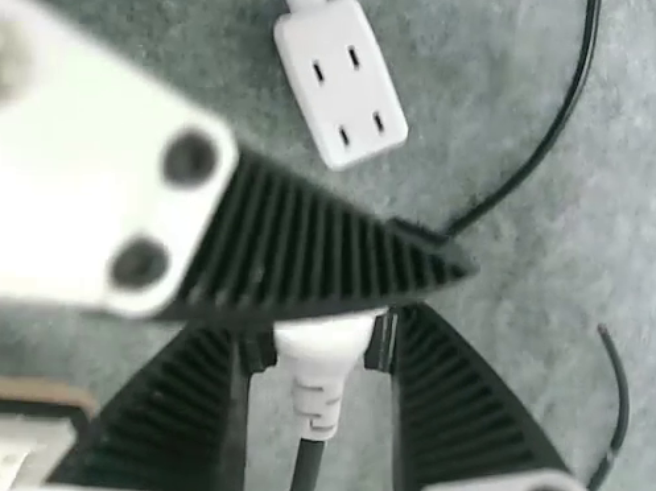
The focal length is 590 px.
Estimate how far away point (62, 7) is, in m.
0.189
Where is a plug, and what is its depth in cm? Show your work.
Location: (334, 64)
Edge pixels: (292, 87), (381, 52)
Apparent span = √((381 - 292)² + (87 - 52)²) = 96 px
True span ≈ 3.1 cm
Depth = focal length · true span / apparent span = 590 · 3.1 / 96 = 19.1 cm
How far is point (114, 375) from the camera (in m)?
0.222
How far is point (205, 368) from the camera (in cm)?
9.7
